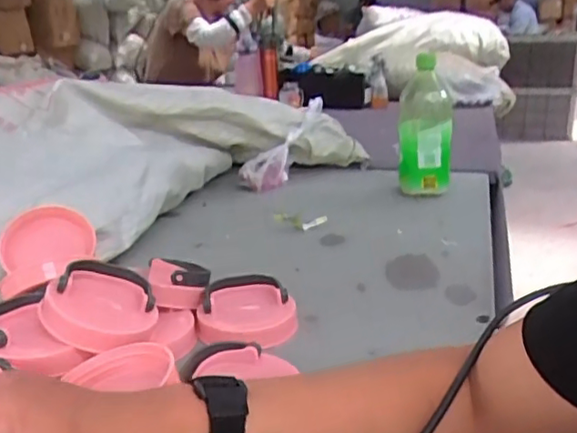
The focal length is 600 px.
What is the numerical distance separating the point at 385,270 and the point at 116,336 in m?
0.33

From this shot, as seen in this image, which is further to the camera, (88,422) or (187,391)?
(187,391)

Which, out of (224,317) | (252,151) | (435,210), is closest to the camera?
(224,317)

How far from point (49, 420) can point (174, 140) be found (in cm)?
72.8

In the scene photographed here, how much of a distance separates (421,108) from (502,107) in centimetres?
93.0

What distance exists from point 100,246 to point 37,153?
19.6 cm

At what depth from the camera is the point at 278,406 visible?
1.067 ft

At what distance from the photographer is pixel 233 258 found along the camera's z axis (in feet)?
2.38

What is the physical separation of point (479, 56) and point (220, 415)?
6.382 ft

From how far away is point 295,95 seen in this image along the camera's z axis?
5.515 ft

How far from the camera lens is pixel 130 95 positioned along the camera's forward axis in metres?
0.90

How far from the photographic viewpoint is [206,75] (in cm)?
218.1

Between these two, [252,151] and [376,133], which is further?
[376,133]

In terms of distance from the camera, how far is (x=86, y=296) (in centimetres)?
51.4

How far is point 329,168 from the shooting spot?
3.528ft

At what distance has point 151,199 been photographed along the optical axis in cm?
79.6

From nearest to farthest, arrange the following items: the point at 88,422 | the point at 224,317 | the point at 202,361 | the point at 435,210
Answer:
the point at 88,422, the point at 202,361, the point at 224,317, the point at 435,210

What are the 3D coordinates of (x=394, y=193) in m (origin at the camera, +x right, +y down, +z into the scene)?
(0.170, -0.037, 0.965)

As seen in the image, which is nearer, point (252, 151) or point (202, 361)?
point (202, 361)

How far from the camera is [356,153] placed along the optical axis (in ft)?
3.49

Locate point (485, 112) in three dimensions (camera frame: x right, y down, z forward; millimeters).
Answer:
(535, -283, 1630)

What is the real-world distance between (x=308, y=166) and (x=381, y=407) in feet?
2.42

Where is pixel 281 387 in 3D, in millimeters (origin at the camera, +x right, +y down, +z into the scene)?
(-4, 95, 334)
